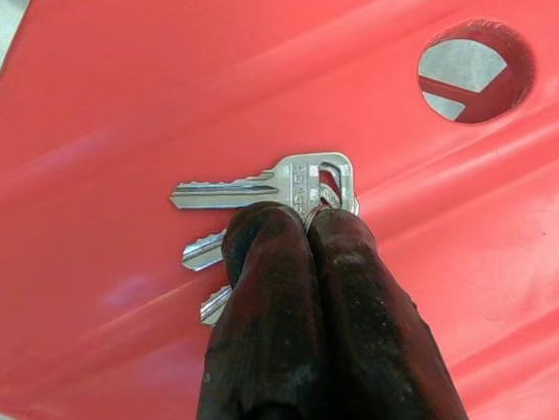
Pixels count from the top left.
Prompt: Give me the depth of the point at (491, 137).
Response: 0.111 meters

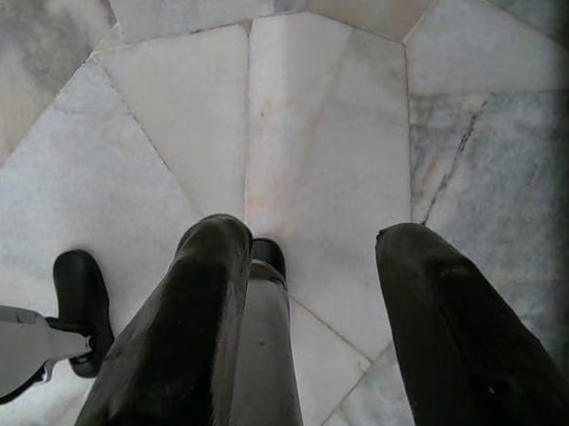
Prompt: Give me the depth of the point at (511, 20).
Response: 0.627 meters

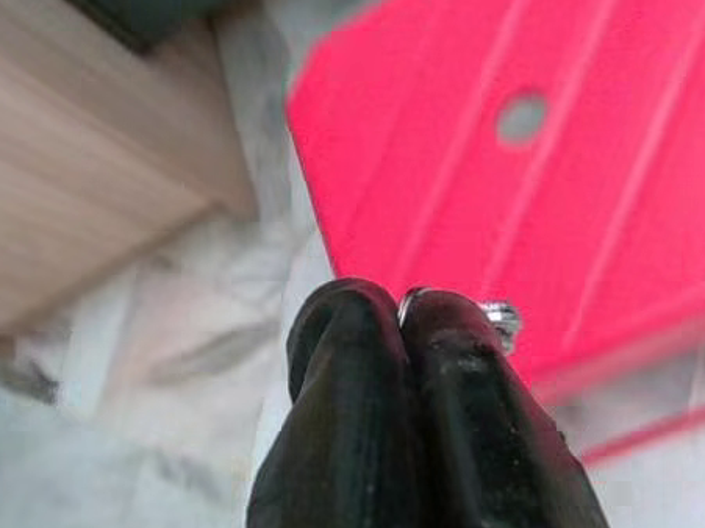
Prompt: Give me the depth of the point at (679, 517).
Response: 0.615 meters

